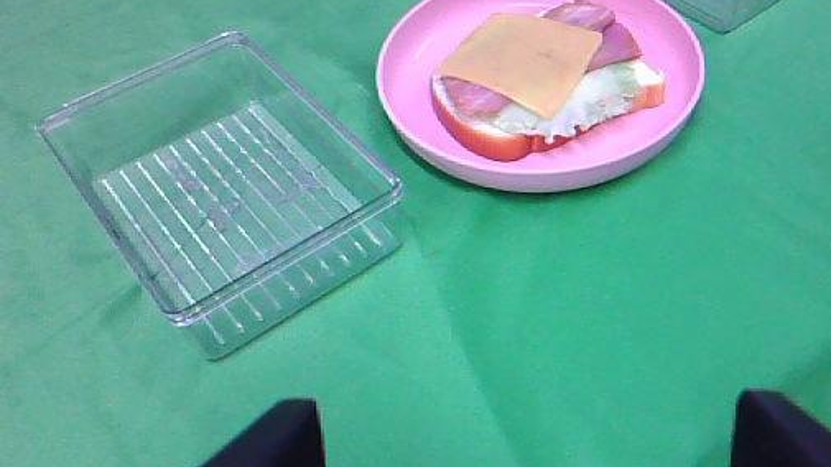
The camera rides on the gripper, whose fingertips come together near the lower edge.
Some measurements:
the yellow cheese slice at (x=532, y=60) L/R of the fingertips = right
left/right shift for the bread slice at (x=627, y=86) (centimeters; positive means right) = +7.2
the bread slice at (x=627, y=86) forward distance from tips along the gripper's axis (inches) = 16.2
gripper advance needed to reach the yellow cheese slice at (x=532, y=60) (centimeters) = 42.6
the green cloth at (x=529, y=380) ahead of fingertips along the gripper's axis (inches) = 10.0
